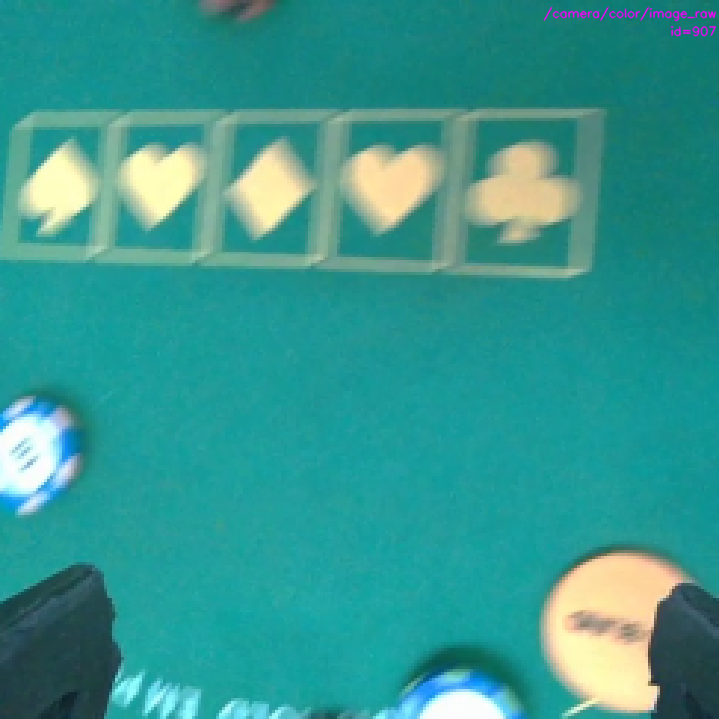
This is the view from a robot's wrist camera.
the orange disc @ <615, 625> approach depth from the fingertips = 7.7 centimeters.
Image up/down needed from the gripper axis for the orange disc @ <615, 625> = Down.
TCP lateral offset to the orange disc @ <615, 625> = Right 7.1 centimeters.
